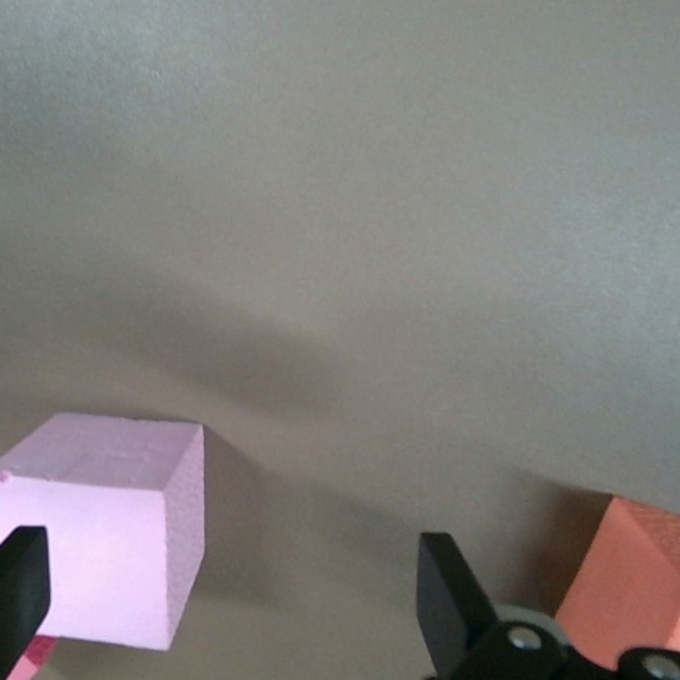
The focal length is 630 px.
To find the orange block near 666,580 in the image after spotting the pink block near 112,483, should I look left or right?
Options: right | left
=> right
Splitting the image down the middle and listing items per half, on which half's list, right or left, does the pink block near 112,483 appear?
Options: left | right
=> left
